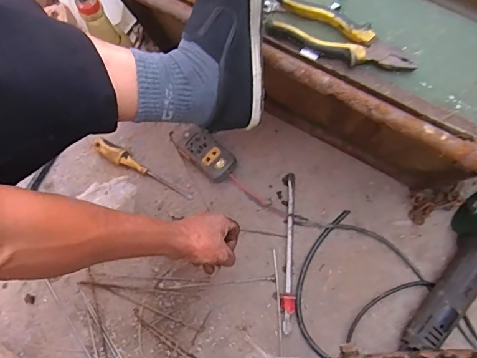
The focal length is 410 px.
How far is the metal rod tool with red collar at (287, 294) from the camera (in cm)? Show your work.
Opposite edges: (287, 174), (287, 334)
Physical span across the view: about 28.2 cm
Span in the image = 334 - 174 = 160 px
Distance = focal length * physical span / span in the image = 410 * 28.2 / 160 = 72.3 cm
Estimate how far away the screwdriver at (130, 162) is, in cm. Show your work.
Opposite edges: (95, 147), (192, 195)
Physical span across the view: about 20.5 cm
Span in the image = sqrt((192 - 95)^2 + (195 - 147)^2) = 108 px
Distance = focal length * physical span / span in the image = 410 * 20.5 / 108 = 77.8 cm
